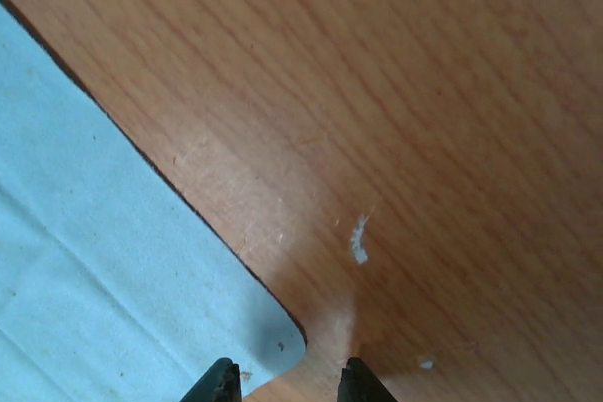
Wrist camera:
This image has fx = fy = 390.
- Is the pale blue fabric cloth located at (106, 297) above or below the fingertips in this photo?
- above
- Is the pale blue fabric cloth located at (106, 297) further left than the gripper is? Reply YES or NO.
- YES
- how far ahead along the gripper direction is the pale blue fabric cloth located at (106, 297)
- approximately 2.1 centimetres
